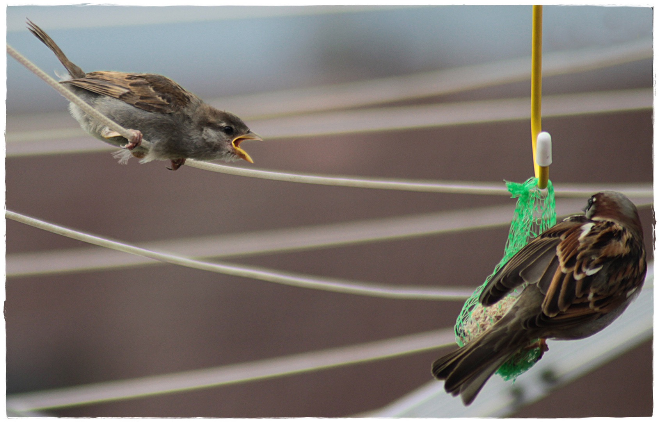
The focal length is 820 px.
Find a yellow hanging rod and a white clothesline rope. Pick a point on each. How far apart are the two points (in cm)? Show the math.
Yellow hanging rod: pixel (538, 92), depth: about 44.0 cm
White clothesline rope: pixel (258, 272), depth: about 50.2 cm
Difference in the image plane: about 18.5 cm
Depth difference = 50.2 - 44.0 = 6.2 cm
Straight-line distance = sqrt(difference in the image plane^2 + depth difference^2) = sqrt(18.5^2 + 6.2^2) = 19.5 cm
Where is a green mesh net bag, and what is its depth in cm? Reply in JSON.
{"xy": [518, 236], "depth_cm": 47.7}
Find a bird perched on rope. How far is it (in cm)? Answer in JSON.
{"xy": [152, 115], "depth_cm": 44.4}
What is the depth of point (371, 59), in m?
0.738
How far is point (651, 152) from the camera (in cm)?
55.9
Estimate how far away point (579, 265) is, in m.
0.419
